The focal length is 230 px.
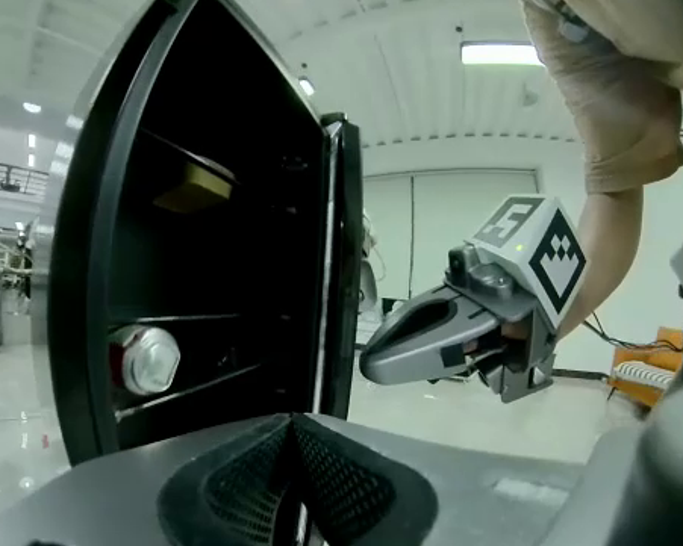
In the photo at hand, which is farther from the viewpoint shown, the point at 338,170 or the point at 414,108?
the point at 414,108

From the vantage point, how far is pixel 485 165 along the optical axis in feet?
9.369

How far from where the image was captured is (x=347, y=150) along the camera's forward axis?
457 millimetres

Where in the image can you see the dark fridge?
(82, 288)

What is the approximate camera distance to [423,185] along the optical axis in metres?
3.291

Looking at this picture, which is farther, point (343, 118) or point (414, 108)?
point (414, 108)

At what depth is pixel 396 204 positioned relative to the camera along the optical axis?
11.169ft

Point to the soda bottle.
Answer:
(146,359)

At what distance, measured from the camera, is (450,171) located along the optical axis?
315.0cm

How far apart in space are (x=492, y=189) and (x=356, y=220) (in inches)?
135.46

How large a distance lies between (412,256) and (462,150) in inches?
63.46

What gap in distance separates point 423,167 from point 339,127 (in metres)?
3.125

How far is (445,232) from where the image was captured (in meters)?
3.199

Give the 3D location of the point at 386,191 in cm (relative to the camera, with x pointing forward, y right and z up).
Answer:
(344.3, 69.7, 122.4)

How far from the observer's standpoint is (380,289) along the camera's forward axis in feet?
11.329

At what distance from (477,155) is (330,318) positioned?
11.501 feet

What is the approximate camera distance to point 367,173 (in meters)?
3.345

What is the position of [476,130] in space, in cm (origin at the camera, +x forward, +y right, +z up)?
(267.0, 178.3, 183.7)
